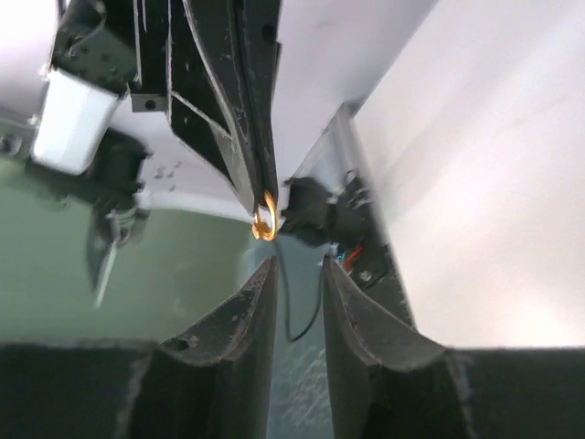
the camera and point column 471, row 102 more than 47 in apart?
no
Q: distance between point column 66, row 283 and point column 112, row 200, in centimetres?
98.2 cm
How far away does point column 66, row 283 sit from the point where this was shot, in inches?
50.8 in
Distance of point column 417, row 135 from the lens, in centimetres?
56.6 cm
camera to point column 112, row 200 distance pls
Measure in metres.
0.486 m
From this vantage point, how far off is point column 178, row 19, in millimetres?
180 mm
